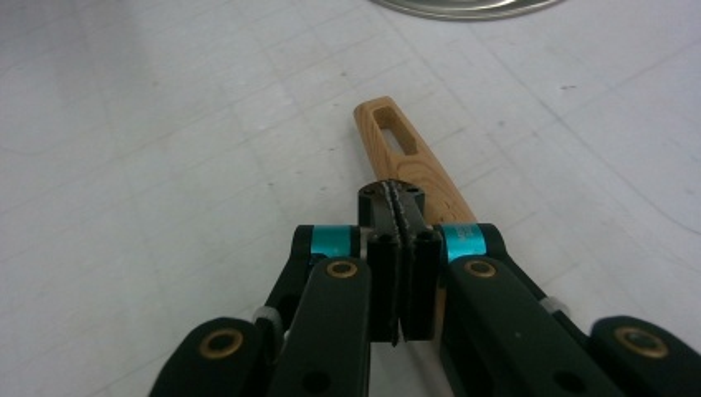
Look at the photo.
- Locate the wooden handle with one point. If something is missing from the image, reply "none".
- x=410, y=159
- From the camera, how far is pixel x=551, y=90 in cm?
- 13.4 cm
